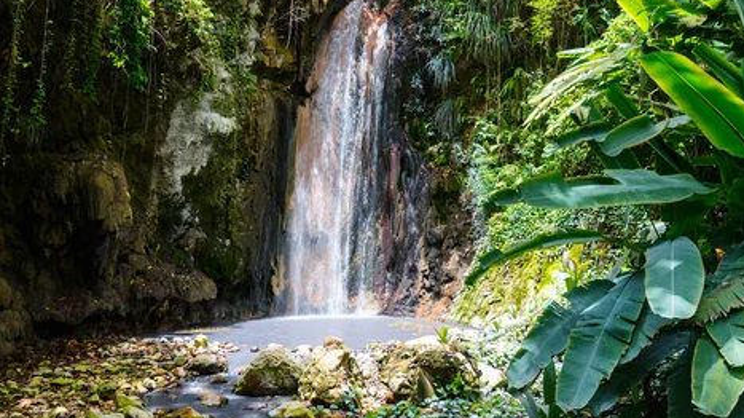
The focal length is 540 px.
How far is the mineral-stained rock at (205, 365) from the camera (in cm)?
508.6
